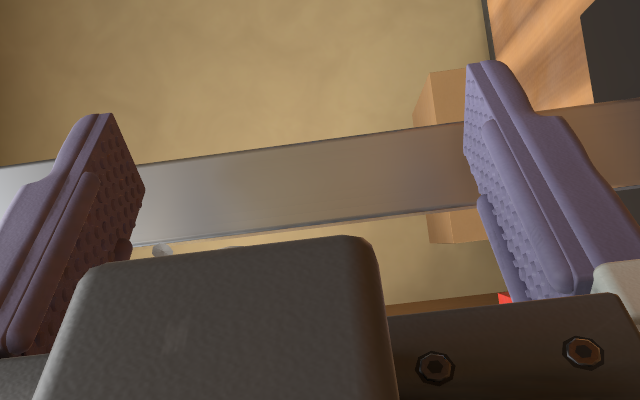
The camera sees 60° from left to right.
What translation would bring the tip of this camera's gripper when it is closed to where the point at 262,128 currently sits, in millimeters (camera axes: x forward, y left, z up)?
(3207, 341, 414)

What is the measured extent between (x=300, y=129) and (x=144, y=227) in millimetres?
3180

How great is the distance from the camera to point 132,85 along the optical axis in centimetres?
344.2

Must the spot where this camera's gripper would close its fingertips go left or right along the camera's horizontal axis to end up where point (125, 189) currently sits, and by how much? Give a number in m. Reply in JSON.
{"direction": "left", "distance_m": 0.046}

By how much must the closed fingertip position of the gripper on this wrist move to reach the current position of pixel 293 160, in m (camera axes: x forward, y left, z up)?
(0.039, 0.002, -0.006)

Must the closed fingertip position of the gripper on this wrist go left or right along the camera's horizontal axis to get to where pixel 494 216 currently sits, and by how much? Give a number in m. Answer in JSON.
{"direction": "right", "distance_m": 0.049}

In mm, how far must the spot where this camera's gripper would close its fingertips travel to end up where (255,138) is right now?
3247

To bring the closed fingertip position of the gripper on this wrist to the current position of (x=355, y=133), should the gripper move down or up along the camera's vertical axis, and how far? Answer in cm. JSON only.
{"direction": "up", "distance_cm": 37.8}

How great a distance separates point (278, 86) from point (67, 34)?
1390 mm

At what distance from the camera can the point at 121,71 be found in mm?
3454

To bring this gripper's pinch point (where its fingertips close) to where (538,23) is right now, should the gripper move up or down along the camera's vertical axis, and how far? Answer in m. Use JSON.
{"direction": "up", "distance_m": 0.100}

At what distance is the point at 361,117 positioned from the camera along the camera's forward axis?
10.914ft

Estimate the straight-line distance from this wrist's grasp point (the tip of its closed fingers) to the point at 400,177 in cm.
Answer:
5.2

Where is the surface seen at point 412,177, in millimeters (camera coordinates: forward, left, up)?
(192, -32, 8)

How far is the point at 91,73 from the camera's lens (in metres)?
3.47

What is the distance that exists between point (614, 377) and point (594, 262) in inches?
1.13

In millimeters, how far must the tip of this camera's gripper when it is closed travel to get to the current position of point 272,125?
3245

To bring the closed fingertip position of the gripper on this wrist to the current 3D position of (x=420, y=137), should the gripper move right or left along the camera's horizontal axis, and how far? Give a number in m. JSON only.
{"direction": "right", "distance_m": 0.042}

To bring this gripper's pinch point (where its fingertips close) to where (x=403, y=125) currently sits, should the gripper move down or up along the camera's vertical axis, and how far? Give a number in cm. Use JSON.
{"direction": "up", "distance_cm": 42.4}

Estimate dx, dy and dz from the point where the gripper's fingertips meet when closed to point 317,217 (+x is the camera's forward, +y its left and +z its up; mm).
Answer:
(37, -6, -26)
